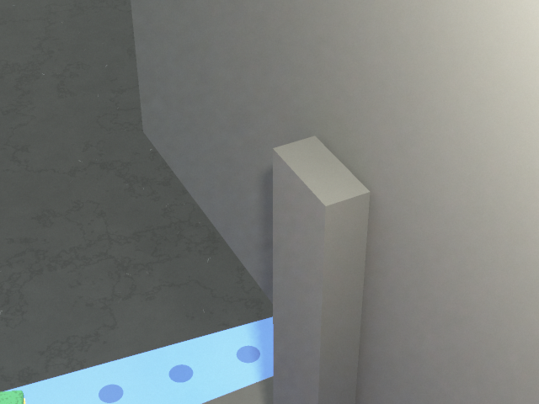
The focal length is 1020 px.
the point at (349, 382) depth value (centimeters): 57.9
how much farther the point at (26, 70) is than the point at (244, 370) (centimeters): 167.7
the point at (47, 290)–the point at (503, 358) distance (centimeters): 149.6
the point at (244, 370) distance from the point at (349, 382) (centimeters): 21.6
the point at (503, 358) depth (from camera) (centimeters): 43.5
